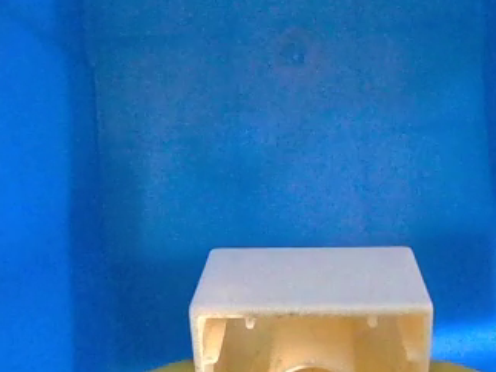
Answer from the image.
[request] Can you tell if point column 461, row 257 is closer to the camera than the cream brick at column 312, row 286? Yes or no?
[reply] no
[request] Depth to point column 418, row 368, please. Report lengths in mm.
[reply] 82
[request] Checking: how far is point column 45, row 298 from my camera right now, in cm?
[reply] 12.7
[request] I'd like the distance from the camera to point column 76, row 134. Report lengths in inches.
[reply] 6.5
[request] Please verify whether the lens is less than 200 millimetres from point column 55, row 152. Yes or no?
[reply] yes
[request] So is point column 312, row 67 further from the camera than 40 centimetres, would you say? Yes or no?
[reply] no
